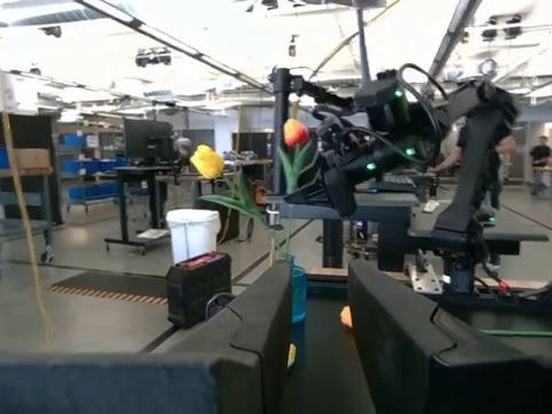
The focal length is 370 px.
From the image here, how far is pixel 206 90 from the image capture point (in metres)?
5.484

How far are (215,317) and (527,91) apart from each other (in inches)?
255.62

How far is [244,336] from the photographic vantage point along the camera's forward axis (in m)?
0.062

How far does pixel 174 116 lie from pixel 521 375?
594.1 cm

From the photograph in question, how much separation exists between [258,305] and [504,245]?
109.6cm

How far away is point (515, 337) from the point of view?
1.786ft

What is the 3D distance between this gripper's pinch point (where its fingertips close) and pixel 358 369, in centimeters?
42.1

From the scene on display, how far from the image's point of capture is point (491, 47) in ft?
16.132

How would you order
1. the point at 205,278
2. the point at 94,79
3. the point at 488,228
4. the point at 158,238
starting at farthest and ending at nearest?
1. the point at 94,79
2. the point at 158,238
3. the point at 205,278
4. the point at 488,228

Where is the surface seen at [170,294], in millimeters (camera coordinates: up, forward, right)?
(-557, 2368, -664)

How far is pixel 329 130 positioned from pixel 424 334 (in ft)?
1.584

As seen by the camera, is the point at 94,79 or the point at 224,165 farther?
the point at 94,79

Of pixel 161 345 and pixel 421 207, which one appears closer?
pixel 421 207

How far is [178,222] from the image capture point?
123.53 inches

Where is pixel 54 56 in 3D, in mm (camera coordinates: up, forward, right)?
(2056, 5172, -3032)

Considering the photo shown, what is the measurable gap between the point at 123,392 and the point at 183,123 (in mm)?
5890

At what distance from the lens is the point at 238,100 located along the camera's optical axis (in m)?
5.586

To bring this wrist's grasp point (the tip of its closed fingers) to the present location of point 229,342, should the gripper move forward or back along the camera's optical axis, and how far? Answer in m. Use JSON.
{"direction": "back", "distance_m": 0.048}

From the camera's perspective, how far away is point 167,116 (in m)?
5.607

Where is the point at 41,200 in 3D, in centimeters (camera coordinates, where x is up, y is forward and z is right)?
(6.2, 378.0, -234.4)

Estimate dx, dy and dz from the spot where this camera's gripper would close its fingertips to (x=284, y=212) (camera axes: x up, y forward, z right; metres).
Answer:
(0.004, 1.015, 0.013)

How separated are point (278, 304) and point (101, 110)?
6.179 m

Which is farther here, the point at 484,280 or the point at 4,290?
the point at 4,290

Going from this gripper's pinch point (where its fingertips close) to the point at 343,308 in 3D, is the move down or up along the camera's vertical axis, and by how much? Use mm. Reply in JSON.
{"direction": "down", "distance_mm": 162}

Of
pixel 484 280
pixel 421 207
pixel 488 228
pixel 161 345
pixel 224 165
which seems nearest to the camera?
pixel 224 165

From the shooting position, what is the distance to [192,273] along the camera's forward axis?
7.788ft

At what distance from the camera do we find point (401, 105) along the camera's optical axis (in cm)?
49.5
